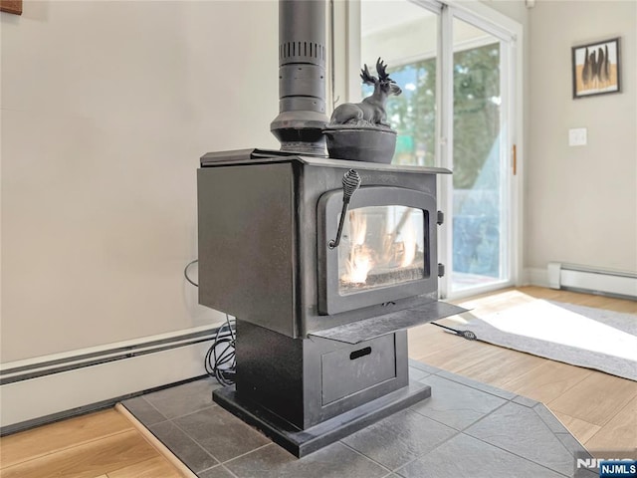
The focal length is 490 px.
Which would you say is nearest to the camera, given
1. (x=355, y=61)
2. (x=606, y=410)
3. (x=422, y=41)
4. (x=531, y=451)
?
(x=531, y=451)

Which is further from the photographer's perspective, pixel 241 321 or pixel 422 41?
pixel 422 41

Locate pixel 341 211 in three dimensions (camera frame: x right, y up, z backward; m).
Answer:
(0.06, 0.07, -1.24)

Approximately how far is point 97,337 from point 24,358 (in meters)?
0.21

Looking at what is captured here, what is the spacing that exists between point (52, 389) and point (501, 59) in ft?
11.3

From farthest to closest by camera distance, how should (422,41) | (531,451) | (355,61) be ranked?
(422,41), (355,61), (531,451)

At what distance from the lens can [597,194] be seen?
3.30m

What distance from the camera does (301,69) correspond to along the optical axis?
152 cm

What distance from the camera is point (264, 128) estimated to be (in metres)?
1.97

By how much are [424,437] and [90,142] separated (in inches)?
52.1

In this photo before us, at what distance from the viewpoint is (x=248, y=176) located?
4.37ft

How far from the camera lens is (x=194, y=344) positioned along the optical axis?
5.84 feet

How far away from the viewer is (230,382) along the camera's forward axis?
1.71m

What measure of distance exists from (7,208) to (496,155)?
312 cm

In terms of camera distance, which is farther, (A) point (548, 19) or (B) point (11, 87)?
(A) point (548, 19)

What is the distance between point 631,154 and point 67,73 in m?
3.22

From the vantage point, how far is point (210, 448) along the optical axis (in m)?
1.27

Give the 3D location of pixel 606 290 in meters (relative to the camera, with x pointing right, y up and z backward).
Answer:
(1.90, -0.34, -3.21)

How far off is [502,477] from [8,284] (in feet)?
4.61

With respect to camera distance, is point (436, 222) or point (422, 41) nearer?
point (436, 222)

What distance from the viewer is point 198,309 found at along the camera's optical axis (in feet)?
5.89

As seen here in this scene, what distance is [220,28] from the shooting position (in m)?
1.82

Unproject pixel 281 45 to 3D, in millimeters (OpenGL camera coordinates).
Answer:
(-118, 614, -1549)
